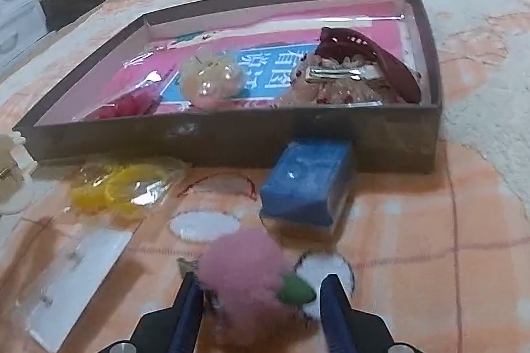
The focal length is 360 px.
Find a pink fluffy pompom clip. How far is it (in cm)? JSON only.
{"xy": [256, 292], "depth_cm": 10.2}
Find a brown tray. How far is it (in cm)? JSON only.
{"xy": [392, 137], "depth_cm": 15.3}
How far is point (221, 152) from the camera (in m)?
0.192
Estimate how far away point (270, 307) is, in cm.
10.3
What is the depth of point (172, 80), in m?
0.292
